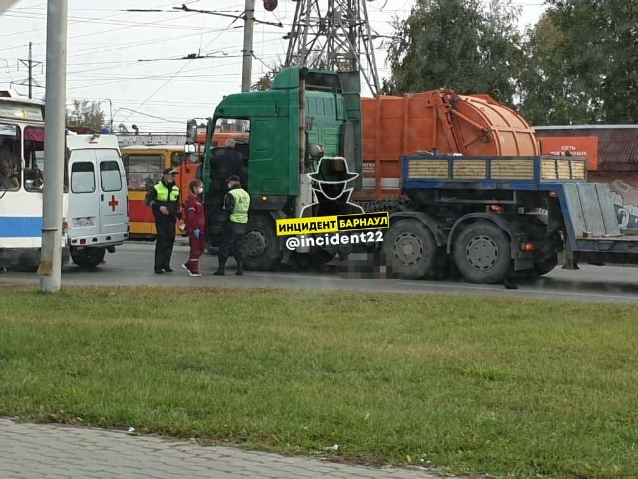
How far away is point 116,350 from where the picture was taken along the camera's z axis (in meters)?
8.95

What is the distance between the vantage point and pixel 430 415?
664 cm

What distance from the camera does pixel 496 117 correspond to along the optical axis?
17203mm

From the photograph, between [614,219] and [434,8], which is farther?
[434,8]

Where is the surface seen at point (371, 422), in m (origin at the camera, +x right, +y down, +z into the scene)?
(0.33, 1.16, 6.47)

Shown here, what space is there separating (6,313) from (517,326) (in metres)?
5.53

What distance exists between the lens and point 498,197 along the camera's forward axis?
52.4 ft

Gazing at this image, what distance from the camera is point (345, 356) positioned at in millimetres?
8672

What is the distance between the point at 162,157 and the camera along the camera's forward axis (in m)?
25.4

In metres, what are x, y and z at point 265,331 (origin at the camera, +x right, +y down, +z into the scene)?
(-0.53, 0.91, 10.06)

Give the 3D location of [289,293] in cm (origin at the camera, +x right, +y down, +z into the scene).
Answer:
(-39, 72, 1345)

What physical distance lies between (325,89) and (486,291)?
195 inches

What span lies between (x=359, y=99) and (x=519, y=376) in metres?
10.7

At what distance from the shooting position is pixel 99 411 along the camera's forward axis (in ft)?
22.6

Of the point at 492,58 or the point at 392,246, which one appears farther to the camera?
the point at 492,58

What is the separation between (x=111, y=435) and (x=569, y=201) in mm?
10229

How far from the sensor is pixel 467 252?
16.1 m

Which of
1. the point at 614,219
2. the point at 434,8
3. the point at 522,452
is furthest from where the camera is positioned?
the point at 434,8

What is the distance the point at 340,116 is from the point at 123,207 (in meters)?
4.52

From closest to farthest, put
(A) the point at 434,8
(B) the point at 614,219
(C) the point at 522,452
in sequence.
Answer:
(C) the point at 522,452 < (B) the point at 614,219 < (A) the point at 434,8

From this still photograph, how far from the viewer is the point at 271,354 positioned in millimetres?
8758

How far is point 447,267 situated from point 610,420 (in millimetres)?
10273
